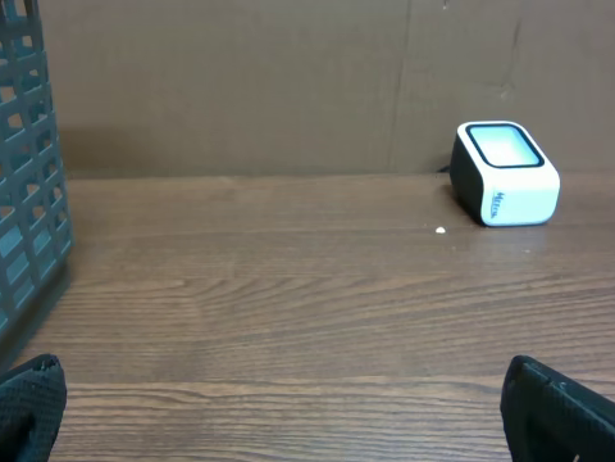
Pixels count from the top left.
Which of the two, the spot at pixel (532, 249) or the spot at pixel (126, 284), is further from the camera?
That would be the spot at pixel (532, 249).

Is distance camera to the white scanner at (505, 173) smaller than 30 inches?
Yes

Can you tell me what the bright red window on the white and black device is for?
The window on that device is pale blue, not red, and I can't be sure what it is for.

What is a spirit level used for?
It is used to check whether a surface is perfectly horizontal or vertical.

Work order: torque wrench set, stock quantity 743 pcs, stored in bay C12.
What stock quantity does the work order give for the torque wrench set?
743 pcs

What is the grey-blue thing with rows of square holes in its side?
It looks like a plastic basket.

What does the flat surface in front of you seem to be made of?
Wood or wood-look laminate

